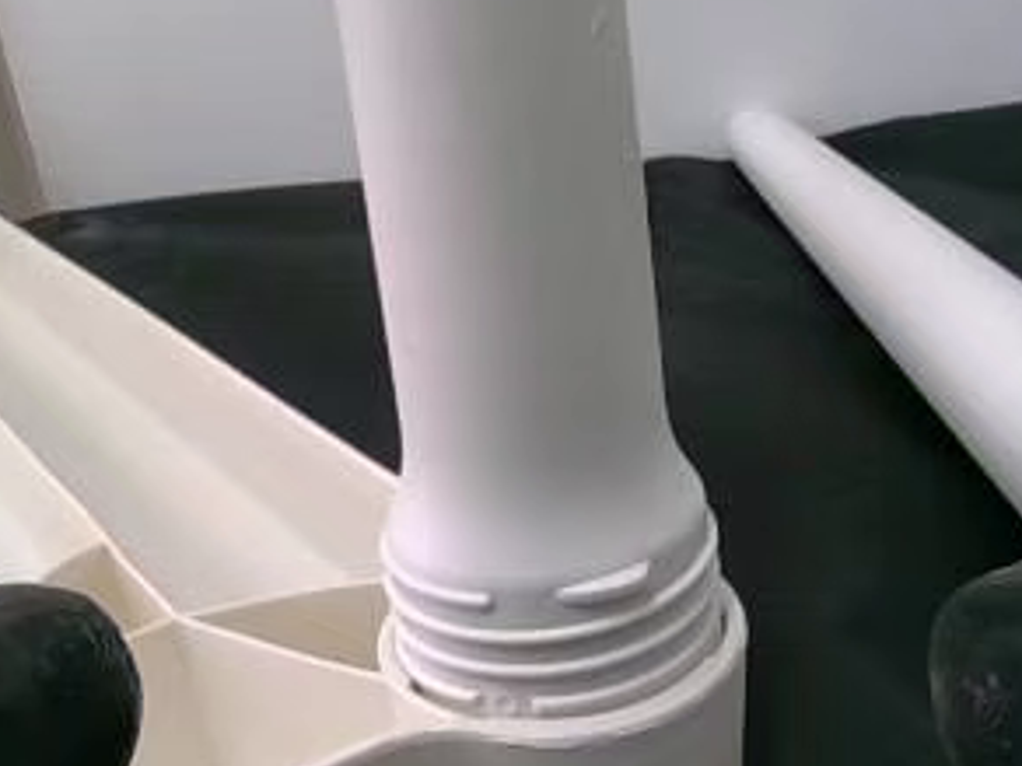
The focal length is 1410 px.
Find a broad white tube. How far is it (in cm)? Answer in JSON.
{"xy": [551, 554], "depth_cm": 19.3}
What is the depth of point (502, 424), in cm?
19.0
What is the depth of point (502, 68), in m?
0.167
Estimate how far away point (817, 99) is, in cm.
51.5
